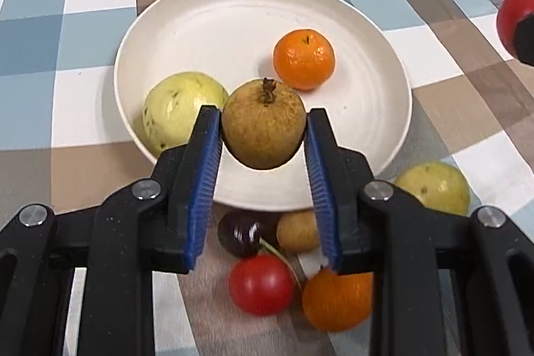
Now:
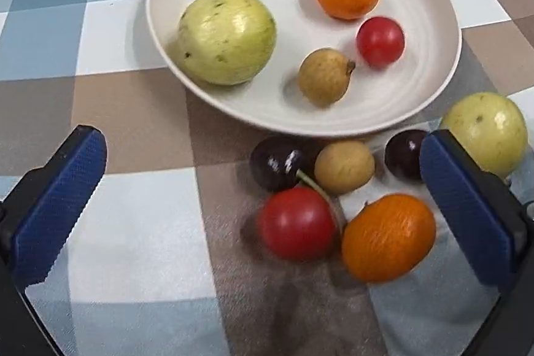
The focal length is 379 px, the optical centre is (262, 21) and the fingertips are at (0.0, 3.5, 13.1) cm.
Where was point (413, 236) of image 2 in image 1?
[362, 296]
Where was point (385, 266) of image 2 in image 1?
[340, 319]
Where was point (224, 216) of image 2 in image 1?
[197, 276]
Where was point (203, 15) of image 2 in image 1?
[164, 106]
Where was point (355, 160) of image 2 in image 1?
[312, 225]
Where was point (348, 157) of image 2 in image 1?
[306, 223]
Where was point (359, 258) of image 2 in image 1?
[318, 314]
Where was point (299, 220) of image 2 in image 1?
[263, 283]
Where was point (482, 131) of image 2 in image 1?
[427, 199]
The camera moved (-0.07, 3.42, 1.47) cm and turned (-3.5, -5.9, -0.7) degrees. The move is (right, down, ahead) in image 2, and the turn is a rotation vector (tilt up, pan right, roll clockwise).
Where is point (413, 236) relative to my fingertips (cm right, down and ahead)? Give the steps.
Match in image 1: (362, 296)
Lens distortion: too large to triangulate
Estimated depth ≈ 12.6 cm
Right of the camera ≈ 6.1 cm
Down from the camera ≈ 8.7 cm
From the fingertips = (right, down, depth) − fingertips = (6.1, 8.7, 12.6) − (0.0, 3.5, 13.1) = (6.1, 5.2, -0.5) cm
Between the fingers? no
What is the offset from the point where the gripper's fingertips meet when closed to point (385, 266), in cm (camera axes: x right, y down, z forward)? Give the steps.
Match in image 1: (340, 319)
Lens distortion: too large to triangulate
Estimated depth ≈ 12.3 cm
Right of the camera ≈ 5.0 cm
Down from the camera ≈ 9.9 cm
From the fingertips = (right, down, depth) − fingertips = (5.0, 9.9, 12.3) − (0.0, 3.5, 13.1) = (5.0, 6.4, -0.8) cm
Between the fingers? no
